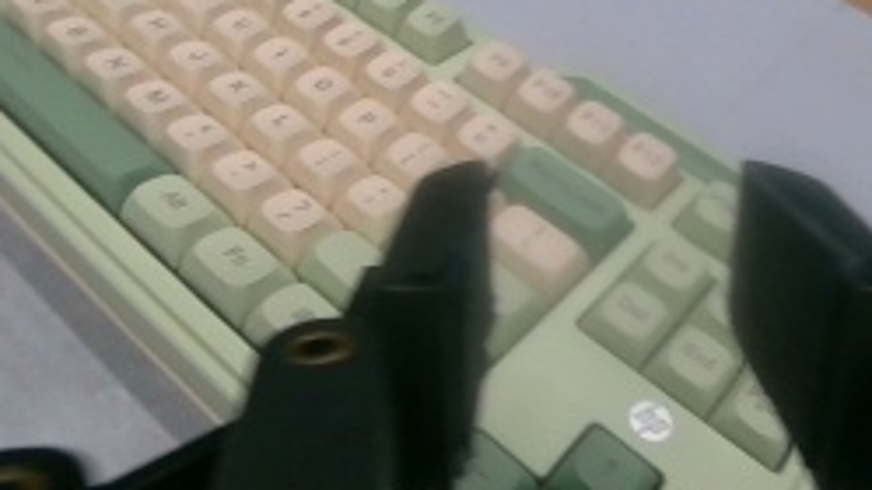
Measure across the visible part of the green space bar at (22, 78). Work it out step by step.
Actual span: about 1.7 cm
Edges: (0, 103), (43, 57)
Span in pixels = sqrt((43 - 0)^2 + (103 - 57)^2) = 63 px
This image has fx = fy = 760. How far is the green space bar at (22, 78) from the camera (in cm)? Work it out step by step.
Depth = focal length * actual span / span in pixels = 760 * 1.7 / 63 = 20.5 cm
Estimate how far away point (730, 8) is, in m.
0.382
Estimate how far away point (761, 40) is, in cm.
36.6
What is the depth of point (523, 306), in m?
0.182
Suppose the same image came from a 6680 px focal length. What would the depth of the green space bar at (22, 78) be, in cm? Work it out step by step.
Depth = focal length * actual span / span in pixels = 6680 * 1.7 / 63 = 180.3 cm
